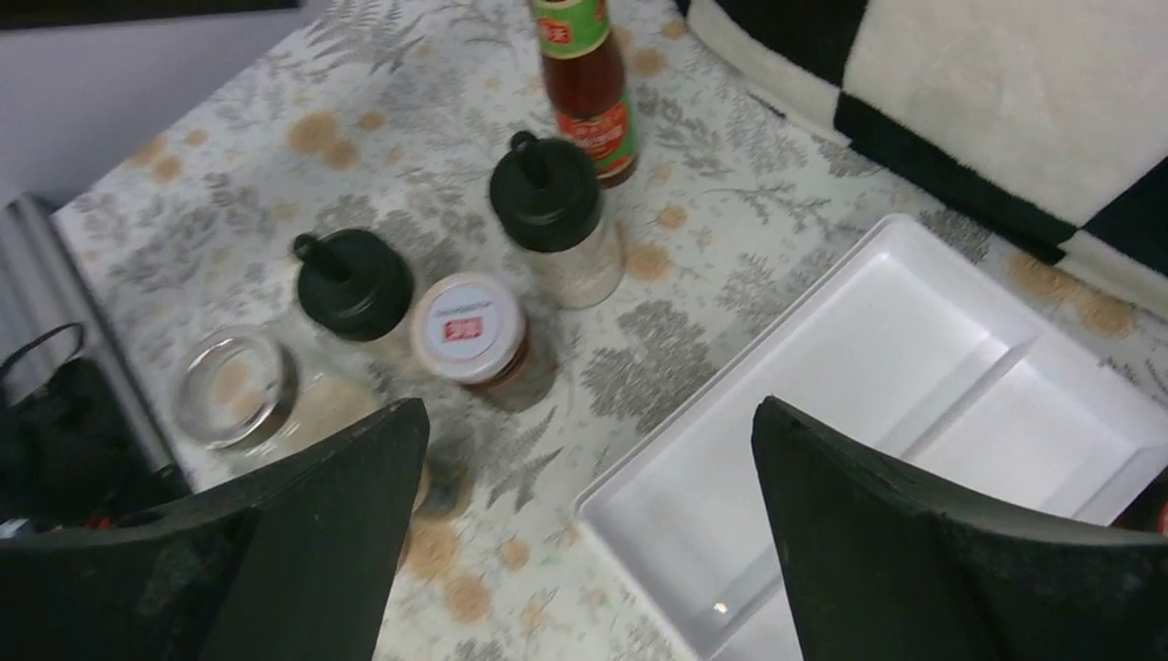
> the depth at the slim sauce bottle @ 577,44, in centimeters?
About 32.1 cm.
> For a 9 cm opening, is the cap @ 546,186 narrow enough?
Yes.
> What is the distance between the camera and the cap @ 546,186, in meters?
About 0.320 m.
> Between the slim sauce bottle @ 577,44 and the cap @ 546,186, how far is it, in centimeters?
About 8.0 cm.
